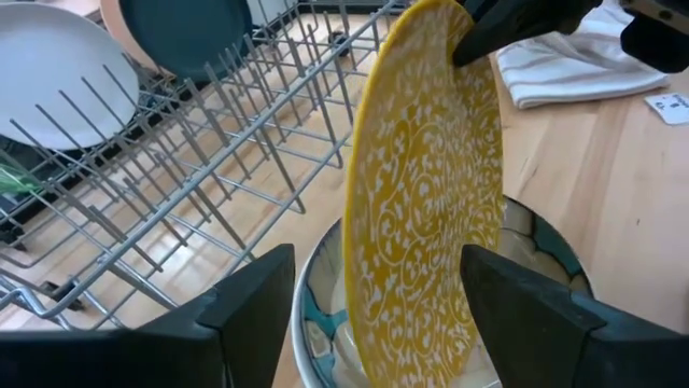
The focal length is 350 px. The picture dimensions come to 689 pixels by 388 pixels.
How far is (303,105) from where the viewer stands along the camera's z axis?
0.539m

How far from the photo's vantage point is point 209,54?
1.791 ft

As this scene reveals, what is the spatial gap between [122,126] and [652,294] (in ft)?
2.108

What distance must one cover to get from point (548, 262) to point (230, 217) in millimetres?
330

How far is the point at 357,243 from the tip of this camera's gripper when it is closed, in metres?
0.025

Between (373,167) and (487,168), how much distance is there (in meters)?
0.135

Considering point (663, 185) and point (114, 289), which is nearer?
point (663, 185)

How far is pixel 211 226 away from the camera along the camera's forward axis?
411mm

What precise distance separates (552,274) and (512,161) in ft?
0.498

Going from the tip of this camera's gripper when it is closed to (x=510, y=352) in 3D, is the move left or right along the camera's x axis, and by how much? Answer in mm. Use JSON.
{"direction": "right", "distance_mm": 28}

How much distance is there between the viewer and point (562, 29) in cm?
21.2

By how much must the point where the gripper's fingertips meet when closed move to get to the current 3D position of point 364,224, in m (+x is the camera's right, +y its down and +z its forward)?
(-0.004, -0.008, 0.027)

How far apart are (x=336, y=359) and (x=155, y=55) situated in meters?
0.475

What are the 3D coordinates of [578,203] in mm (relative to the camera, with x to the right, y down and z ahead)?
(216, 6, 323)

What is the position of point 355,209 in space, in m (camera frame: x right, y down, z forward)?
(0.003, 0.005, 0.130)

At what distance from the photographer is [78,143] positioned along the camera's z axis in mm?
475

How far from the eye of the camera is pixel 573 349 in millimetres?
61

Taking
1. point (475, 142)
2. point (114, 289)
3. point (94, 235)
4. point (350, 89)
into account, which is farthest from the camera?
point (350, 89)

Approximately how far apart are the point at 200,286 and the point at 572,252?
13.27 inches

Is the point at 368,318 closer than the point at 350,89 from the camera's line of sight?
Yes

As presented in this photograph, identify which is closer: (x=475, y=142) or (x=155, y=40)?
(x=475, y=142)

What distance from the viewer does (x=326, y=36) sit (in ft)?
2.193

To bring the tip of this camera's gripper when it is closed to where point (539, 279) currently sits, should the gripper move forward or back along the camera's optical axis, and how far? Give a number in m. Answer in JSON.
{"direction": "back", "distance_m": 0.030}

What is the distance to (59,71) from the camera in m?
0.476

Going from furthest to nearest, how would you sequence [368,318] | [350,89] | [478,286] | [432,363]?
[350,89], [432,363], [368,318], [478,286]

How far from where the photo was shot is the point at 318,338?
26.3 cm

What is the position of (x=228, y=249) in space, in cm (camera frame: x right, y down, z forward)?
(-12.9, 5.7, 37.9)
